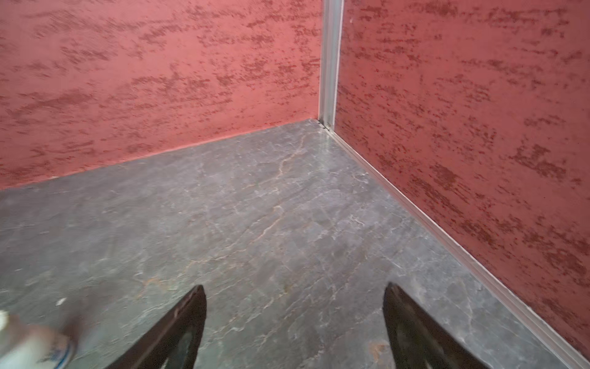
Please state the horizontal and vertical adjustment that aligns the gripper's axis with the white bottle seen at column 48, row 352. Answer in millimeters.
It's 214 millimeters to the left and 123 millimeters down in the gripper's frame.
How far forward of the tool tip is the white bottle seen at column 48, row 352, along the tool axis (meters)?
0.039 meters.
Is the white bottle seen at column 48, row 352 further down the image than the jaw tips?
Yes.
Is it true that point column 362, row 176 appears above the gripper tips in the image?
Yes.
